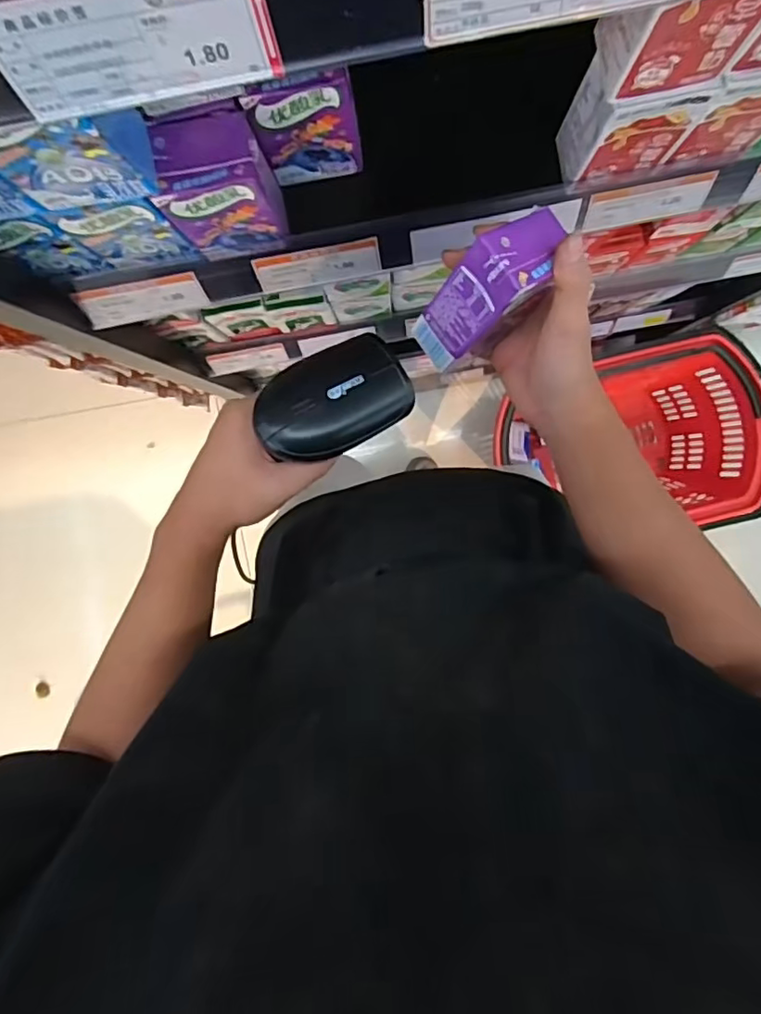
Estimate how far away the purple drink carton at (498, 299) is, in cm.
38.6
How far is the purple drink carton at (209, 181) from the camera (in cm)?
38.8
